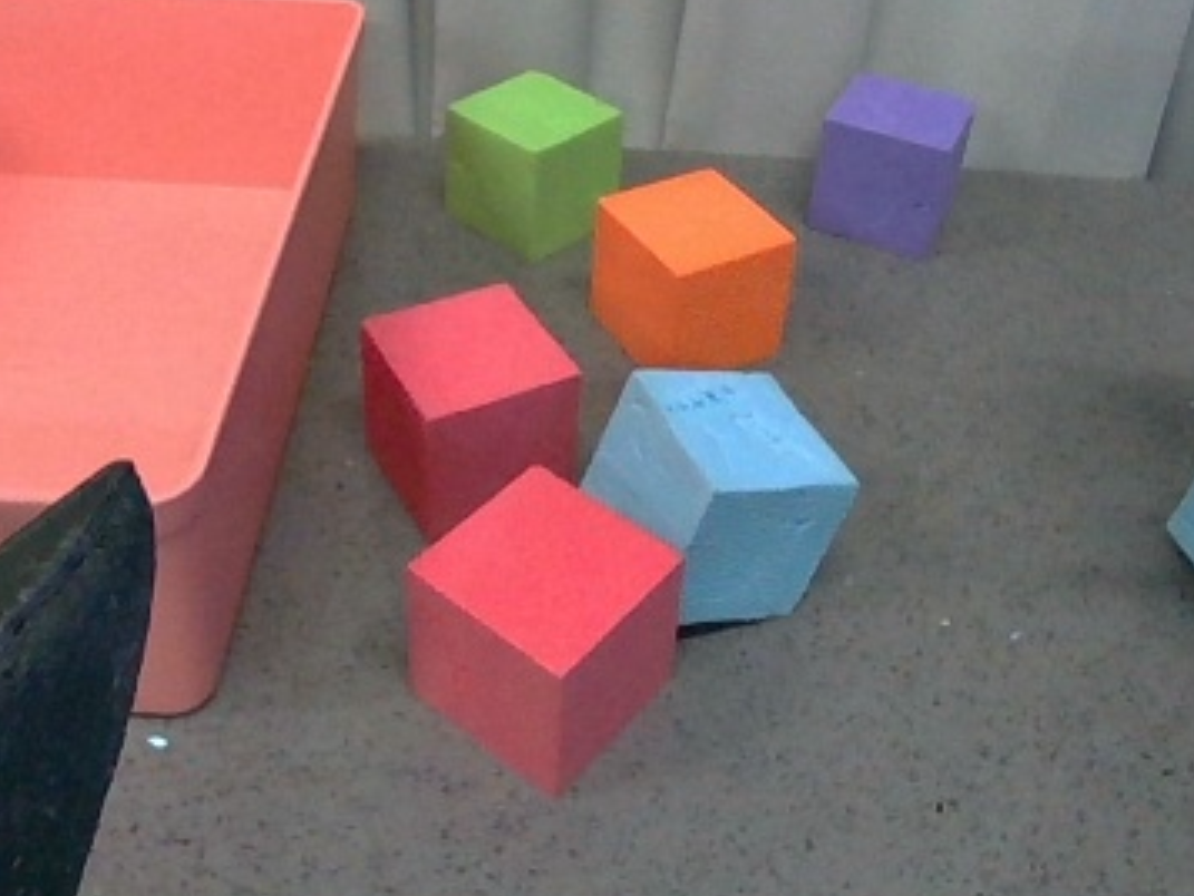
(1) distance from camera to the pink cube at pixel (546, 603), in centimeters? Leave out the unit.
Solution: 37.8
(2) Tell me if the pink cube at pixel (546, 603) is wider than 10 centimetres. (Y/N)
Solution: N.
